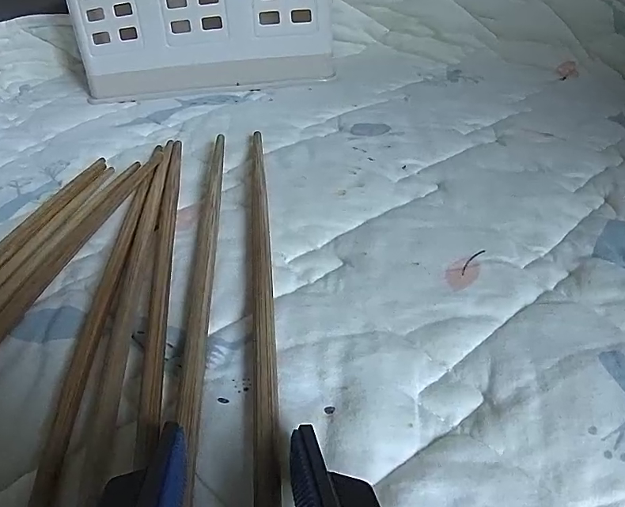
In terms of distance to the camera, between point (357, 256) and point (192, 111) the larger belongs to point (192, 111).
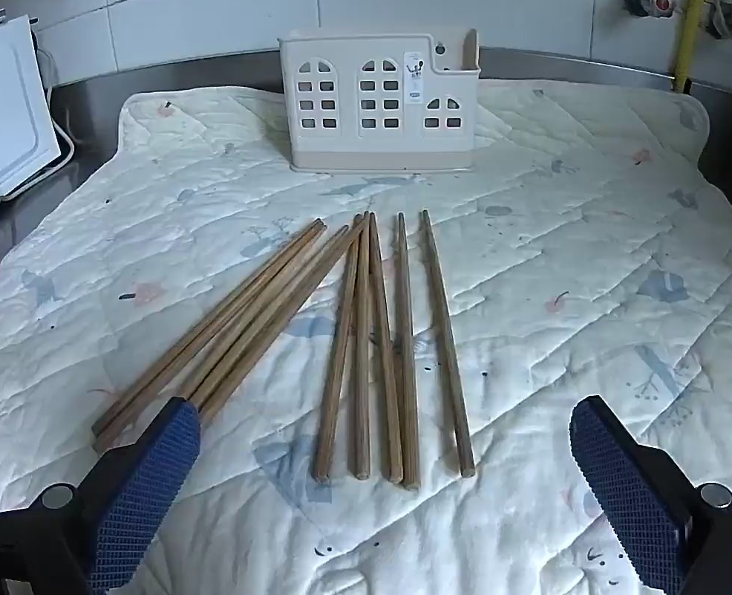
In terms of distance to the camera, between point (632, 107) and point (407, 409) the larger belongs to point (632, 107).
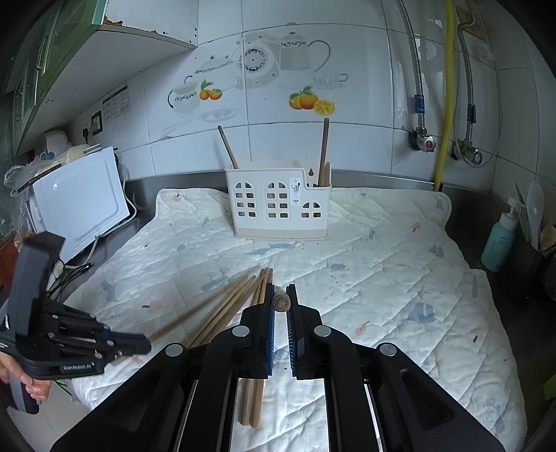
In terms of distance to the camera, between point (436, 137) and point (353, 360) the larger belongs to point (436, 137).
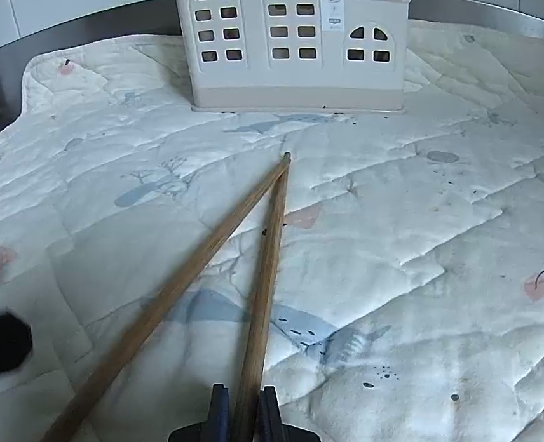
In terms of distance to the camera, between point (301, 189) and point (346, 432) the larger belongs to point (301, 189).
